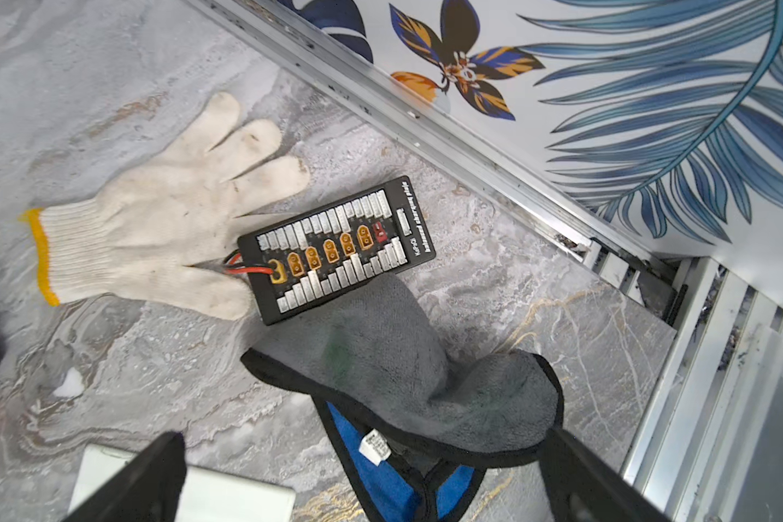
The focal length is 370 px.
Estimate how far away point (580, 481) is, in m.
0.08
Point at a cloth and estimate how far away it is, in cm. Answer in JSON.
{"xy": [463, 418], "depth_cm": 24.5}
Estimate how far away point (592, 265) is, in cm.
34.5
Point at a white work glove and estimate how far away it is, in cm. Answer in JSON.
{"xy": [124, 242], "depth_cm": 29.4}
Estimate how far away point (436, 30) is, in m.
0.28
